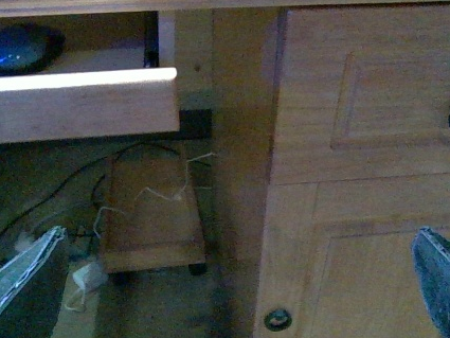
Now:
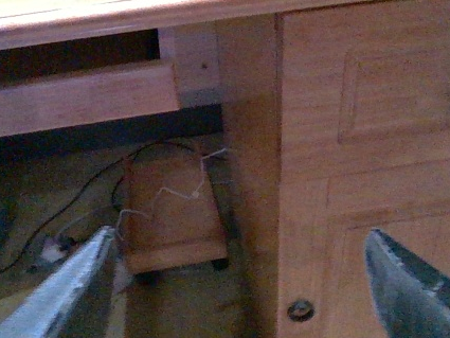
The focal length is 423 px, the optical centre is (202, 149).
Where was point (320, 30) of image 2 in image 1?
[323, 29]
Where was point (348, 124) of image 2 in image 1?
[343, 129]
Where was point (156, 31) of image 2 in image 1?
[156, 15]
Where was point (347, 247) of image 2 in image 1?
[330, 257]
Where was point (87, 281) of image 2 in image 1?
on the gripper
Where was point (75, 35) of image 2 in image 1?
[72, 9]
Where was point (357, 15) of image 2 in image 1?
[361, 17]
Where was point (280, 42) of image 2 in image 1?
[281, 39]
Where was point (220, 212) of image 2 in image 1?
[202, 217]
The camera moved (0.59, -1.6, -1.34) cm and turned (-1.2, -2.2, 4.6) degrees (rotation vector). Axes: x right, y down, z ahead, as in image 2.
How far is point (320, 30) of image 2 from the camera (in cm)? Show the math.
Same point in image 1: (323, 29)
Lens distortion: small
Without the rotation = (323, 29) rotated by (1.2, 2.2, -4.6) degrees = (331, 8)
Shift in y = 8 - 30 = -22 px
Pixels from centre = 8 - 149 = -141 px
Depth = (focal length * move down - pixels from centre * move ahead) / shift = (423 * (-1.6) - (-141) * (-1.34)) / (-22) = (-676.8 - 188.94) / (-22) = -865.74 / (-22) = 39.4 cm
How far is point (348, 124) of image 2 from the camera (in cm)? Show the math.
Same point in image 1: (343, 129)
Lens distortion: small
Without the rotation = (343, 129) rotated by (1.2, 2.2, -4.6) degrees = (359, 108)
Shift in y = 108 - 124 = -16 px
Pixels from centre = 108 - 149 = -41 px
Depth = (focal length * move down - pixels from centre * move ahead) / shift = (423 * (-1.6) - (-41) * (-1.34)) / (-16) = (-676.8 - 54.94) / (-16) = -731.74 / (-16) = 45.7 cm
